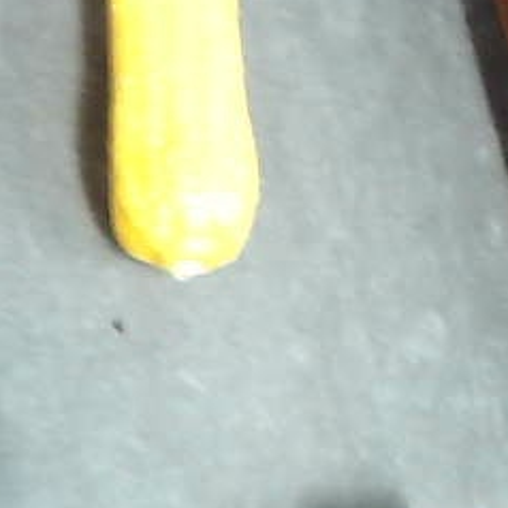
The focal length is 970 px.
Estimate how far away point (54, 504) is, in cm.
25.7
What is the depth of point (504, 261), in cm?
39.8
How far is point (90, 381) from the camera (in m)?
0.273
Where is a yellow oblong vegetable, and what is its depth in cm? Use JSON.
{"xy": [182, 141], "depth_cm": 26.8}
